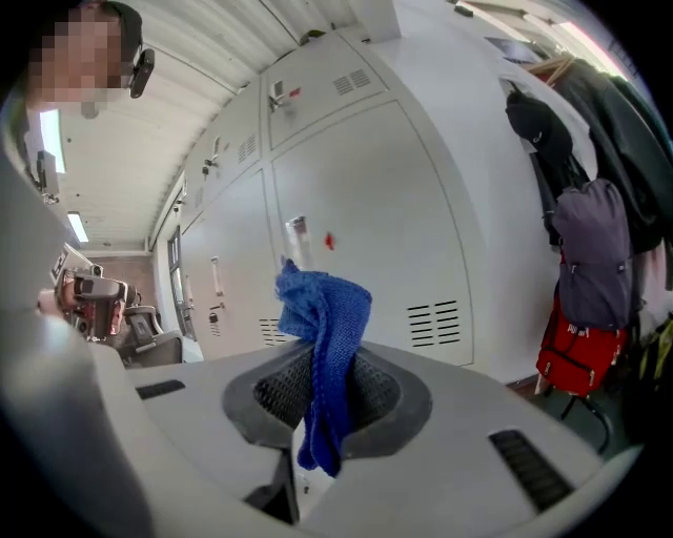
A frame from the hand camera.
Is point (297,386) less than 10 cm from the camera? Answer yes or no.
yes
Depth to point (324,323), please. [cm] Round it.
8 cm
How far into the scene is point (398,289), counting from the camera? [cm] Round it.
22 cm
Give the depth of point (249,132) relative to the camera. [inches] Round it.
15 in
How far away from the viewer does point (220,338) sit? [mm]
399 mm
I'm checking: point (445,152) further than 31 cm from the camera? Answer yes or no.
no
